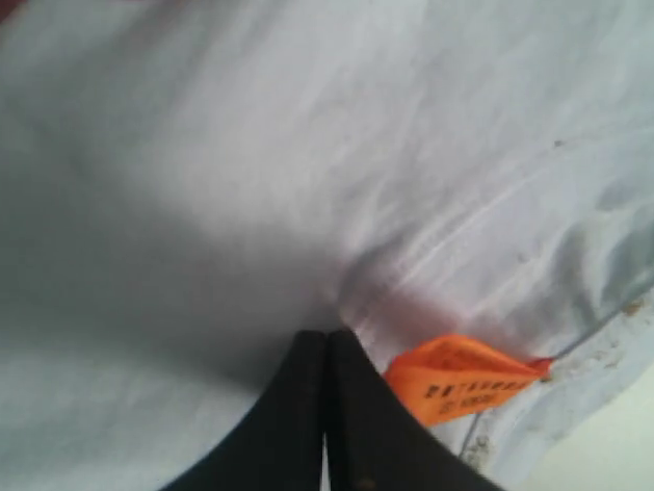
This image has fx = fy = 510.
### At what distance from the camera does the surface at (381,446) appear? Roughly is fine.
About 0.07m.

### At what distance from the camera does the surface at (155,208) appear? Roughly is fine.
About 0.09m.

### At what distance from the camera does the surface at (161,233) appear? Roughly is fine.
About 0.10m.

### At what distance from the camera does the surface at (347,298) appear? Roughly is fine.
About 0.13m.

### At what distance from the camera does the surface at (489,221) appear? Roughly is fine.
About 0.14m.

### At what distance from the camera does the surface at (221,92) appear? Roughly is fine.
About 0.09m.

